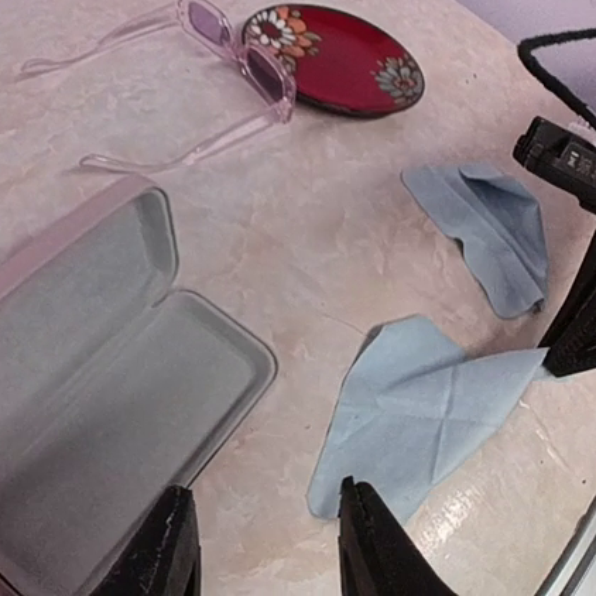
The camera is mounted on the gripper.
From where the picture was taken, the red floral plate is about 0.404 m away.
